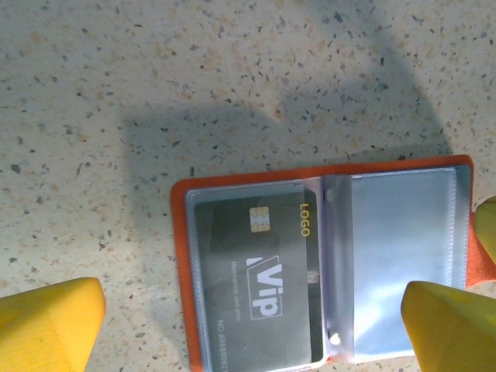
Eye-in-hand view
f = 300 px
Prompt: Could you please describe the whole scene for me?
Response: An orange card holder lies open on a pale speckled surface, with clear plastic sleeves inside. A dark card with a chip and the word "Vip" sits in the left sleeve. Yellow gripper fingers show at the edges of the view, and shadows fall across the surface.

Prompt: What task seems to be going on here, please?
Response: Apparently handling an open card holder

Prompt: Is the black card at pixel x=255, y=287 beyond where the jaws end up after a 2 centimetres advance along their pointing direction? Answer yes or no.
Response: Yes.

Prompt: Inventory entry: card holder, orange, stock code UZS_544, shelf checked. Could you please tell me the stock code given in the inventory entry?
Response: The stock code given is UZS_544.

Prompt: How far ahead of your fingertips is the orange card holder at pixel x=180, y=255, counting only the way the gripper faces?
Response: Roughly 4.0 centimetres.

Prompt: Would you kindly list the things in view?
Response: Open card holder, dark card, clear sleeves, yellow gripper fingers, speckled surface

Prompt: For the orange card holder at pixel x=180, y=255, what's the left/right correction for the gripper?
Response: 3.3 centimetres left.

